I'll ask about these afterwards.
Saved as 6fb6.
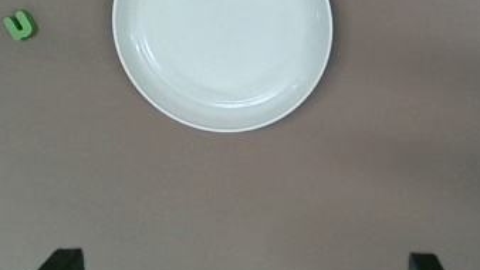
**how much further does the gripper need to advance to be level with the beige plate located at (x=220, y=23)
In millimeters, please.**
359

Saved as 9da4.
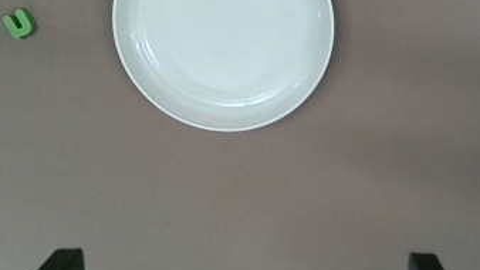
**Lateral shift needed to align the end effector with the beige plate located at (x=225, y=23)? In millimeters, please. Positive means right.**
-44

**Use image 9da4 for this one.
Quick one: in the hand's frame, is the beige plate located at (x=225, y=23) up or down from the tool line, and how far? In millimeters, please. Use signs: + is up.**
57

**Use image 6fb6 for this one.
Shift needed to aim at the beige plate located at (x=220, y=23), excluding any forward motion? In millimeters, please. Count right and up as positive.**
(-48, 57)

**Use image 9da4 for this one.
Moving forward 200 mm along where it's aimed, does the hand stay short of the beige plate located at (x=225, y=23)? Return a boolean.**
true

